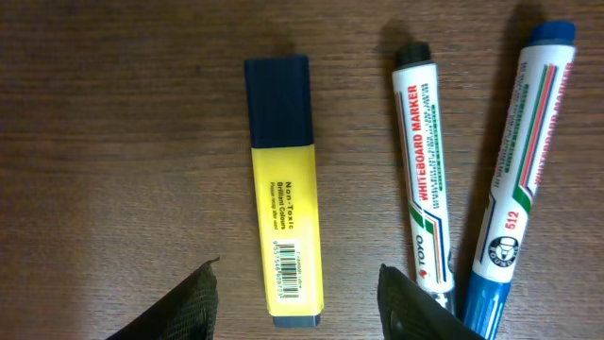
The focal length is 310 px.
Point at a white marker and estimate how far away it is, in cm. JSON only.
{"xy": [413, 76], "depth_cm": 11.2}
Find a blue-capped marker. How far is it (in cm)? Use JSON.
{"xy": [548, 52], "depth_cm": 10.8}
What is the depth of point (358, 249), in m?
0.143
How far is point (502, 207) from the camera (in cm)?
12.1
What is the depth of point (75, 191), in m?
0.145
